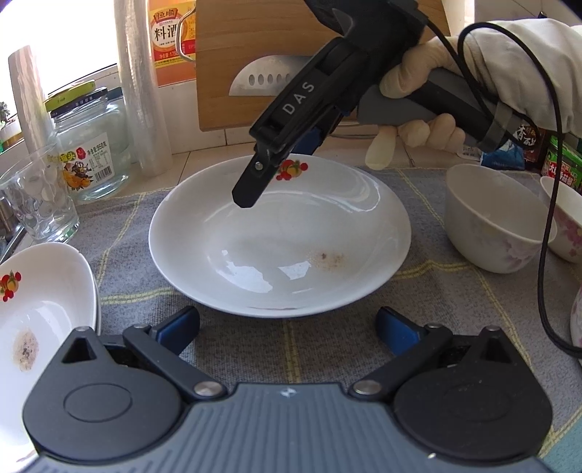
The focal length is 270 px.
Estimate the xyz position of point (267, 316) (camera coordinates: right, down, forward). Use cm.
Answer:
(-0.9, 3.2, 11.8)

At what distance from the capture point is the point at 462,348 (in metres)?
0.079

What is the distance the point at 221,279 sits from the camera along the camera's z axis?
0.560 ft

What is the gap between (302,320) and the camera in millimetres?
153

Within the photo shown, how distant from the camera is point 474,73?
12.8 cm

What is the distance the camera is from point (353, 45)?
0.119 m

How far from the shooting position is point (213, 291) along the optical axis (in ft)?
0.493

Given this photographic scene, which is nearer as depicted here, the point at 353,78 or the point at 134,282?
the point at 353,78

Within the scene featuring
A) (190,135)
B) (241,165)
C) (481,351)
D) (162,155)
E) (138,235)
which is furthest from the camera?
(190,135)

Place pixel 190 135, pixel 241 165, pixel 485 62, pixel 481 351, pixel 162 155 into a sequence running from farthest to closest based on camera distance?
pixel 190 135
pixel 162 155
pixel 241 165
pixel 485 62
pixel 481 351

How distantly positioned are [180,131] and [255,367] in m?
0.341

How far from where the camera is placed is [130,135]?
286 millimetres

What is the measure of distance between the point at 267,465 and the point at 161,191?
0.287 metres

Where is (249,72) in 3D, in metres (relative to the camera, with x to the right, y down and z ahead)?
(-0.041, -0.185, 0.248)

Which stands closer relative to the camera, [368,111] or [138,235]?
[368,111]

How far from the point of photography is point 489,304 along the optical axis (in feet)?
0.492

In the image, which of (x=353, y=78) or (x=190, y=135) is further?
(x=190, y=135)

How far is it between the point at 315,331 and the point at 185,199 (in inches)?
5.60

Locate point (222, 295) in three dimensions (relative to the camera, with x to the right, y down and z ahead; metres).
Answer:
(-0.038, 0.029, 0.149)

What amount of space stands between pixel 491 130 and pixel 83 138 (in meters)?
0.388

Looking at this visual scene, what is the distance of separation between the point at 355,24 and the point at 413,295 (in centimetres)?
17.3

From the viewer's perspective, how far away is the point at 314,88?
4.94 inches

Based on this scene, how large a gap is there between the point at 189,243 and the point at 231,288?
5.1cm
